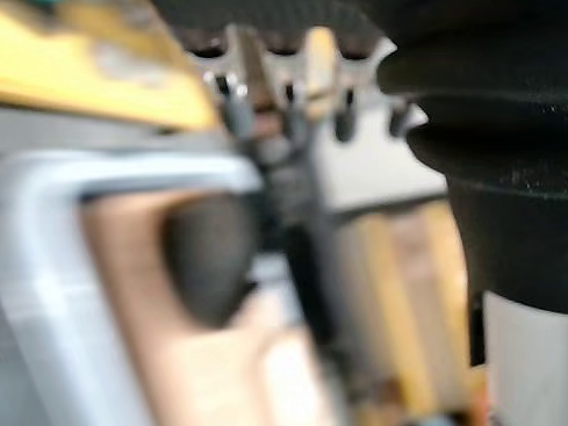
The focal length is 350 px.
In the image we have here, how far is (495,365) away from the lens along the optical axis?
0.070 meters

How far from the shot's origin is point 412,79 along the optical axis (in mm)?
61

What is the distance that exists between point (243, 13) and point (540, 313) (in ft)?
0.308

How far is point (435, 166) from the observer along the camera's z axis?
0.065m

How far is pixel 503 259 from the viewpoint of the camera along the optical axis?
0.062m

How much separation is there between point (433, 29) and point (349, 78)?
0.282ft

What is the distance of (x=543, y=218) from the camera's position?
56 mm

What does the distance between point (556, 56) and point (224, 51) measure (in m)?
0.101

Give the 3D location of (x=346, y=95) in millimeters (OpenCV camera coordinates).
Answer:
(27, -50, 147)

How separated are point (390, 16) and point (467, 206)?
0.038 m

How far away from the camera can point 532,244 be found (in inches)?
2.28

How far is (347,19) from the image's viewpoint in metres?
0.094

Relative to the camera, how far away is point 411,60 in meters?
0.060

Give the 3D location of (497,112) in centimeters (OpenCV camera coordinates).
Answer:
(3.4, -1.6, 5.4)

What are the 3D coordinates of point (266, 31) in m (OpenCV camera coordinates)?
(-0.005, -0.051, 0.099)

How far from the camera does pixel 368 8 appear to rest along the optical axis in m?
0.065

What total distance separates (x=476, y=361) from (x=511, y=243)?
0.104ft

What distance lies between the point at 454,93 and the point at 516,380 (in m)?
0.056
